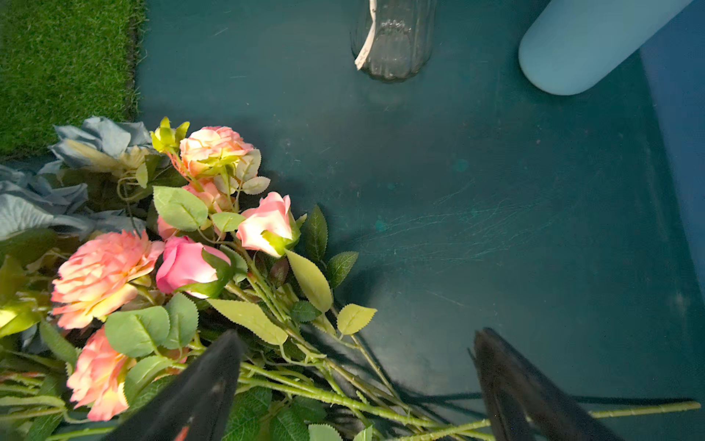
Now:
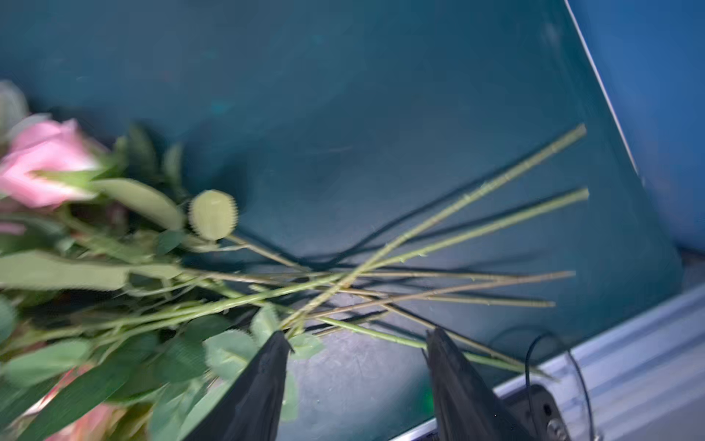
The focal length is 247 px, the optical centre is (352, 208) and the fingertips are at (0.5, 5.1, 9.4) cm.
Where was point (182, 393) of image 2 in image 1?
out of view
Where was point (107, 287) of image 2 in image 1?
[269, 340]
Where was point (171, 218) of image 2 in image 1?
[323, 300]
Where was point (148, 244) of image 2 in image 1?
[287, 303]
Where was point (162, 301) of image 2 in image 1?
[283, 363]
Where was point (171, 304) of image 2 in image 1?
[286, 368]
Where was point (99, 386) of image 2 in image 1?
[235, 426]
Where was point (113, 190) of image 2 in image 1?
[294, 260]
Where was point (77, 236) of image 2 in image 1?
[250, 275]
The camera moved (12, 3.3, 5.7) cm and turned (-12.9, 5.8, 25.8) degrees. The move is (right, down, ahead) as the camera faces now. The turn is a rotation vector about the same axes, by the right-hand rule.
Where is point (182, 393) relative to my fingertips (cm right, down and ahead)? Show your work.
Match in image 1: out of view, so can't triangulate
Estimated depth: about 16.9 cm
Right of the camera: about -11.7 cm
Down from the camera: about 11.8 cm
From the fingertips = (right, down, depth) - fingertips = (-11.7, 11.8, 16.9) - (0.5, 5.1, 9.4) = (-12.2, 6.7, 7.5) cm
Between the fingers? no
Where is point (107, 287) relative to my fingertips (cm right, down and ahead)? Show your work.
Match in image 1: (269, 340)
Lens distortion: small
With the camera's turn undone = (269, 340) rotated by (12.9, -5.8, -25.8) degrees = (301, 305)
Shift in x = 301 - 107 = 194 px
Pixels from centre = 301 - 352 = -51 px
Depth = (focal length * move right - pixels from centre * move ahead) / shift = (247 * 12 - (-51) * 5.7) / 194 = (2964 - (-290.7)) / 194 = 3254.7 / 194 = 16.8 cm
Right of the camera: about -16.7 cm
Down from the camera: about 5.0 cm
From the fingertips = (right, down, depth) - fingertips = (-16.7, 5.0, 16.8) - (0.5, 5.1, 9.4) = (-17.2, -0.1, 7.4) cm
Between the fingers? no
